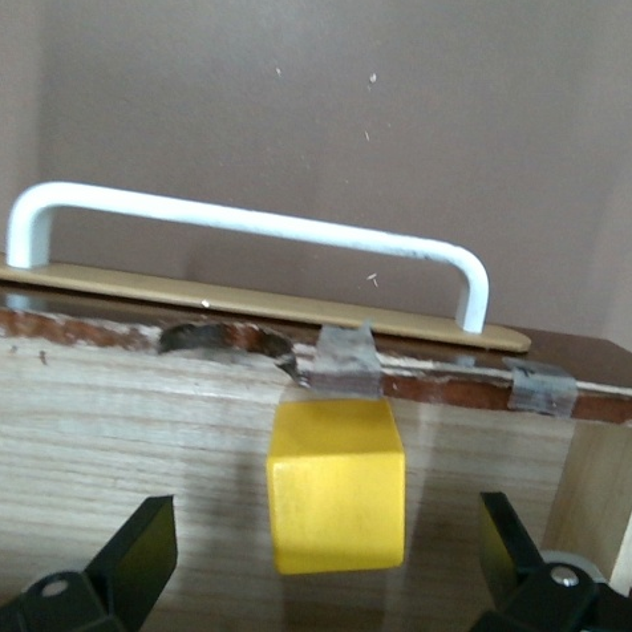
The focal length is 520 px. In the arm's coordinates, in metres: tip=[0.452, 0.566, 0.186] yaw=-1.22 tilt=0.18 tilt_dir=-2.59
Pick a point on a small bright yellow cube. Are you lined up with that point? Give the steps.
Small bright yellow cube: at (335, 483)
Spot straight below the gripper: (328, 475)
Offset right in the picture ≈ 0.003 m
Offset up in the picture ≈ -0.004 m
Picture right, in the arm's axes = (cos(yaw), sin(yaw)) = (cos(-1.22), sin(-1.22)) = (0.344, -0.939)
Picture up, in the arm's axes = (-sin(yaw), cos(yaw)) = (0.939, 0.344)
Move = offset right × picture right + offset up × picture up = 0.003 × (0.344, -0.939) + (-0.004) × (0.939, 0.344) = (-0.003, -0.004) m
New position = tip + move = (0.452, 0.566) + (-0.003, -0.004) = (0.449, 0.562) m
Distance to move = √((-0.003)² + (-0.004)²) = 0.005 m
Lined up (within 0.02 m)? 0.005 < 0.02, so yes
